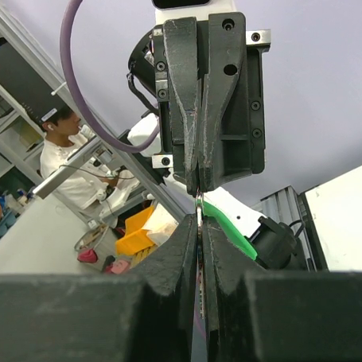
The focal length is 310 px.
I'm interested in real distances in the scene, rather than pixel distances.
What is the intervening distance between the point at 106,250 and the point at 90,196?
4.222 feet

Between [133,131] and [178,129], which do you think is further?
[133,131]

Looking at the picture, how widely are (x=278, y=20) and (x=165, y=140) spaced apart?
52.1 cm

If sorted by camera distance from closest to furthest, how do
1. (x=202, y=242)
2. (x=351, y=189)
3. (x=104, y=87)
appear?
(x=202, y=242), (x=351, y=189), (x=104, y=87)

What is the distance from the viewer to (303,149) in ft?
2.446

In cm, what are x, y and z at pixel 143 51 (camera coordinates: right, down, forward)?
(-3.4, -11.8, 29.1)

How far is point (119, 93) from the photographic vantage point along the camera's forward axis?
2.395ft

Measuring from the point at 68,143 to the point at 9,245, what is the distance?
3.777 feet

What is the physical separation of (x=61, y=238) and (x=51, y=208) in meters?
0.282

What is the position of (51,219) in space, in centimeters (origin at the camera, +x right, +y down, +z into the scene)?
(-110.3, 33.6, 277.5)

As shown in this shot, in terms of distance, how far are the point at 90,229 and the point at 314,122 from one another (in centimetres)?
260.2

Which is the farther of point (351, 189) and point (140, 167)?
point (140, 167)

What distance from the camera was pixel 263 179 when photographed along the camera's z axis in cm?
81.1

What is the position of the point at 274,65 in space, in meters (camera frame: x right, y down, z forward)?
(0.199, -0.246, 0.654)

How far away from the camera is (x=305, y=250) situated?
24.56 inches

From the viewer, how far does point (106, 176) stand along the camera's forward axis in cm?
150.7

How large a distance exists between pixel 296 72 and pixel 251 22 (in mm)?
139

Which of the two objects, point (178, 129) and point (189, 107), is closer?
point (189, 107)

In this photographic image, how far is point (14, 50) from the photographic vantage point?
0.846 metres

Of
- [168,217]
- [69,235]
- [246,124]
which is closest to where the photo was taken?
[246,124]

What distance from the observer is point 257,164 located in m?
0.202

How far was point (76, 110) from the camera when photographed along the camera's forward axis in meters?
0.747

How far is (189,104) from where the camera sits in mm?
164
